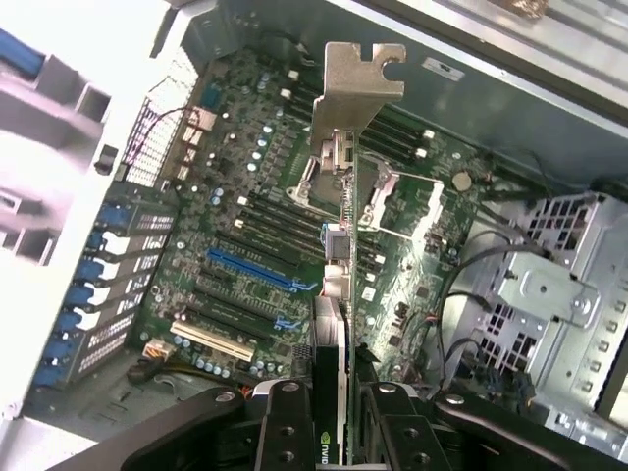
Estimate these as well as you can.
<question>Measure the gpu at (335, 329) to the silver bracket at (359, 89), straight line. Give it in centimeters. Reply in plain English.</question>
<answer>It's about 8.0 centimetres.</answer>
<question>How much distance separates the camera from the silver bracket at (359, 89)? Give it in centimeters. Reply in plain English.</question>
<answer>It's about 11.3 centimetres away.</answer>
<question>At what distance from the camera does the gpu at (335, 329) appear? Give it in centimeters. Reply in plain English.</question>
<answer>Close to 13.8 centimetres.</answer>
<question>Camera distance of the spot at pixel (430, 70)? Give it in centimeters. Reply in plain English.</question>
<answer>The depth is 29.6 centimetres.</answer>
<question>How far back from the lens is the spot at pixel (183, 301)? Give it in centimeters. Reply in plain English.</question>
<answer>I'd say 39.4 centimetres.</answer>
